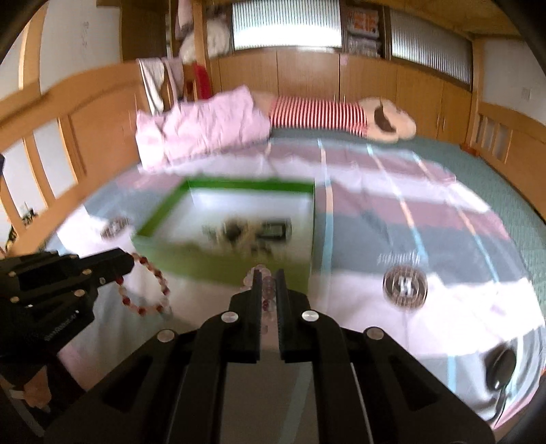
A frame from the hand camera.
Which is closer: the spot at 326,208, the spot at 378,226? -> the spot at 378,226
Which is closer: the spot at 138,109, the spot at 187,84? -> the spot at 138,109
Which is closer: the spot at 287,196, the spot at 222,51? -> the spot at 287,196
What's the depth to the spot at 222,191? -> approx. 16.9 inches
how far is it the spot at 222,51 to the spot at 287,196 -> approx. 49.9 inches
